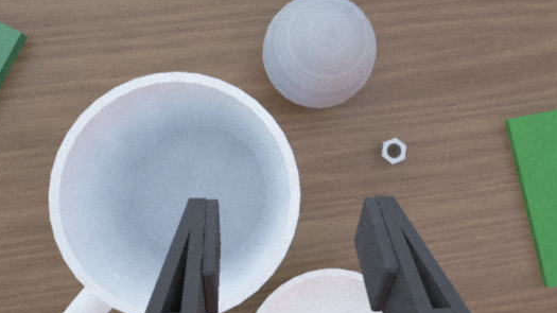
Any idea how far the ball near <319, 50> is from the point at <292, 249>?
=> 11.0 cm
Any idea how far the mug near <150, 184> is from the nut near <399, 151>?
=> 14.0 cm
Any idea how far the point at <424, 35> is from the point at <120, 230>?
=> 20.0 cm
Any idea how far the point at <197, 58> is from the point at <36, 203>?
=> 11.8 cm
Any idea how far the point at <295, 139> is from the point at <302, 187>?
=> 2.7 cm
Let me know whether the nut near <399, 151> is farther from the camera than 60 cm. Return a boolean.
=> false
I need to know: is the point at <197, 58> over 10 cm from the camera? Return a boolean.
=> true
